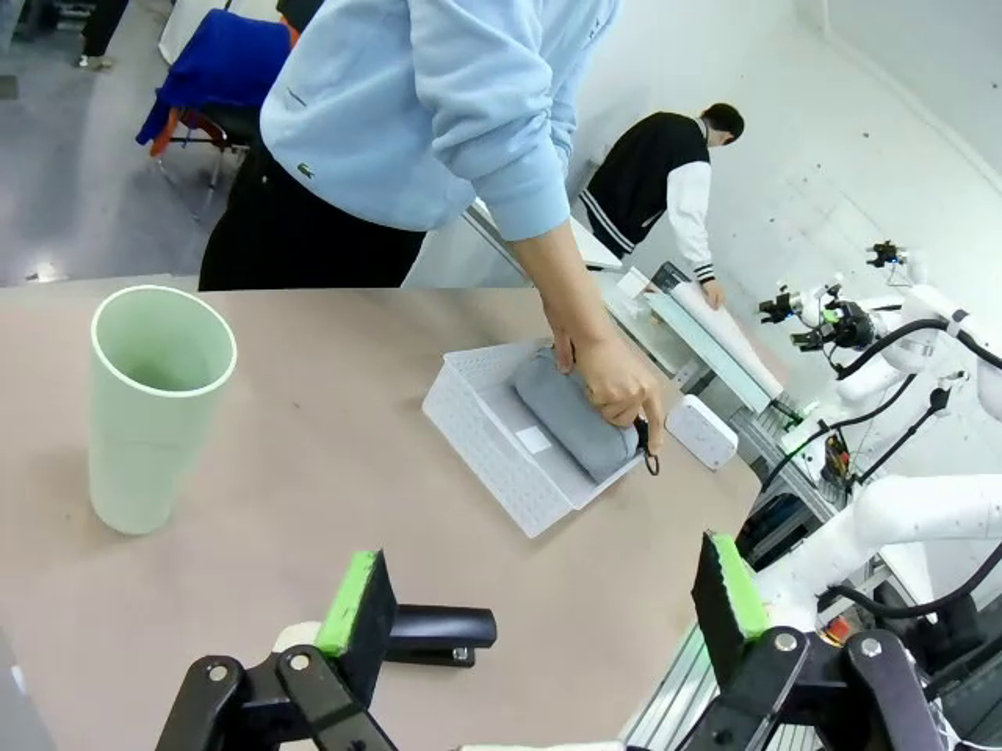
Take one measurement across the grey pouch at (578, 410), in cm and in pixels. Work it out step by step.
Physical size: about 18.9 cm
Endpoints: (528, 360), (630, 462)
Apparent size = sqrt((630 - 528)^2 + (462 - 360)^2) = 144 px
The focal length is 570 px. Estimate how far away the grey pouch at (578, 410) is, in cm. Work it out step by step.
Distance from the camera = focal length * physical size / apparent size = 570 * 18.9 / 144 = 74.8 cm
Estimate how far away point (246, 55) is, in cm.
199.0
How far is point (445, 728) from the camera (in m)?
0.37
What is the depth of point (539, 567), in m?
0.56
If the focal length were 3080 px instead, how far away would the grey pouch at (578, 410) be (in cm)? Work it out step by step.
Distance from the camera = focal length * physical size / apparent size = 3080 * 18.9 / 144 = 404.2 cm
